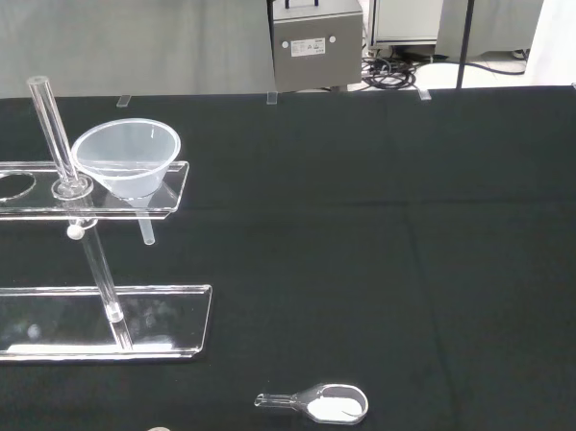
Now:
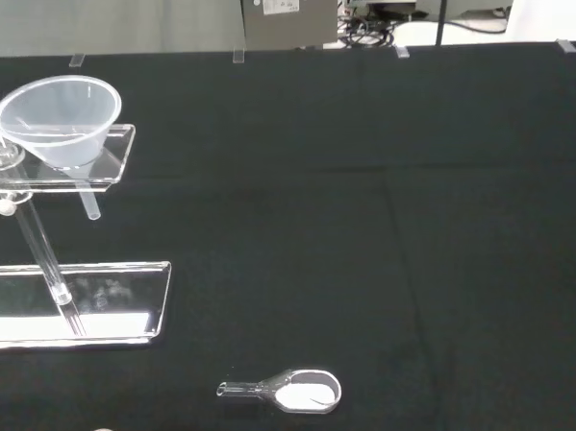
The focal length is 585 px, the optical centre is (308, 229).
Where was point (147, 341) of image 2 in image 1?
[191, 356]
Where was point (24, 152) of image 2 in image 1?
[93, 184]
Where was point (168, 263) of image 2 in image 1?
[209, 286]
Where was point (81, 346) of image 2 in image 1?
[131, 359]
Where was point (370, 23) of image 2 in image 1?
[393, 64]
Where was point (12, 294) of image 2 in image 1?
[70, 312]
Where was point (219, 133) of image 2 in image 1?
[254, 169]
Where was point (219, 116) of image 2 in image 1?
[254, 153]
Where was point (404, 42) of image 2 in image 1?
[425, 85]
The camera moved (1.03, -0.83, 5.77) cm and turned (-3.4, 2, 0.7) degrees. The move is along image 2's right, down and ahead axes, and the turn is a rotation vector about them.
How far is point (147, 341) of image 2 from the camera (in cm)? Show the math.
Match in image 1: (191, 356)
Lens distortion: small
Corrected for the turn = (191, 356) rotated by (3.4, -2, -0.7) degrees = (172, 322)
Shift in x = 172 - 147 = 25 px
Pixels from centre = 172 - 308 = -136 px
Depth = (focal length * move right - pixels from centre * move ahead) / shift = (585 * 1.03 - (-136) * 5.77) / 25 = (602.55 - (-784.72)) / 25 = 1387.27 / 25 = 55.5 cm
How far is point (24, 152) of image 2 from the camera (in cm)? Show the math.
Match in image 1: (93, 184)
Lens distortion: small
Corrected for the turn = (93, 184) rotated by (3.4, -2, -0.7) degrees = (67, 151)
Shift in x = 67 - 24 = 43 px
Pixels from centre = 67 - 308 = -241 px
Depth = (focal length * move right - pixels from centre * move ahead) / shift = (585 * 1.03 - (-241) * 5.77) / 43 = (602.55 - (-1390.57)) / 43 = 1993.12 / 43 = 46.4 cm
